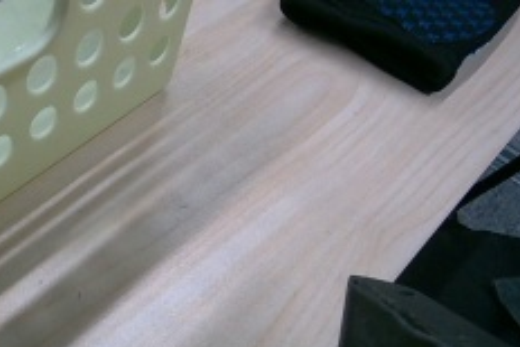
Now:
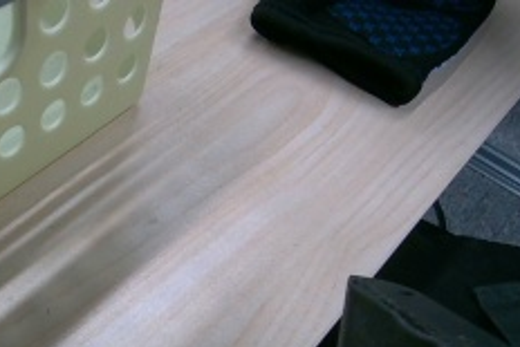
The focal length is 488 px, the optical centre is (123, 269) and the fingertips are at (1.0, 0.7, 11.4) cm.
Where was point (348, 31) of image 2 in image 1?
[381, 16]
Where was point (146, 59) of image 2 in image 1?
[178, 41]
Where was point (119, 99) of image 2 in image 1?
[150, 82]
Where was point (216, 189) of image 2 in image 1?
[247, 174]
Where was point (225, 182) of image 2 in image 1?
[256, 168]
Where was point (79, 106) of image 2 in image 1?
[111, 88]
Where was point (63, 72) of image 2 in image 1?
[98, 52]
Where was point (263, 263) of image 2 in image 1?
[295, 249]
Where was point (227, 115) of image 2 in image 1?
[257, 100]
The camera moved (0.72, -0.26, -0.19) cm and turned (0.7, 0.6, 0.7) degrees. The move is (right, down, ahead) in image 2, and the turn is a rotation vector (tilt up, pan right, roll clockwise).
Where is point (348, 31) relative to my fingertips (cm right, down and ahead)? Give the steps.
Same point in image 1: (381, 16)
Lens distortion: small
Corrected for the turn = (381, 16) rotated by (-0.7, -0.6, -0.7) degrees = (370, 22)
Shift in x = 370 − 348 = 22 px
Pixels from centre = 370 − 123 = 247 px
Depth = (focal length × move right − pixels from centre × move ahead) ÷ shift = (488 × 0.72 − 247 × (-0.19)) ÷ 22 = (351.36 − (-46.93)) ÷ 22 = 398.29 ÷ 22 = 18.1 cm
Right of the camera = (x − centre x) × depth ÷ focal length = (348 − 123) × 18.1 ÷ 488 = 8.3 cm
Down from the camera = (y − centre y) × depth ÷ focal length = (31 − 269) × 18.1 ÷ 488 = -8.8 cm
Offset = (right, down, depth) − fingertips = (8.3, -8.8, 18.1) − (1.0, 0.7, 11.4) = (7.3, -9.5, 6.7) cm
Between the fingers? no
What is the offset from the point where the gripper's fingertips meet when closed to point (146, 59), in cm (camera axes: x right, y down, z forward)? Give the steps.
Same point in image 1: (178, 41)
Lens distortion: small
Corrected for the turn = (178, 41) rotated by (-0.7, -0.6, -0.7) degrees = (170, 48)
Shift in x = 170 − 146 = 24 px
Pixels from centre = 170 − 123 = 47 px
Depth = (focal length × move right − pixels from centre × move ahead) ÷ shift = (488 × 0.72 − 47 × (-0.19)) ÷ 24 = (351.36 − (-8.93)) ÷ 24 = 360.29 ÷ 24 = 15.0 cm
Right of the camera = (x − centre x) × depth ÷ focal length = (146 − 123) × 15.0 ÷ 488 = 0.7 cm
Down from the camera = (y − centre y) × depth ÷ focal length = (59 − 269) × 15.0 ÷ 488 = -6.5 cm
Offset = (right, down, depth) − fingertips = (0.7, -6.5, 15.0) − (1.0, 0.7, 11.4) = (-0.3, -7.2, 3.6) cm
Between the fingers? no
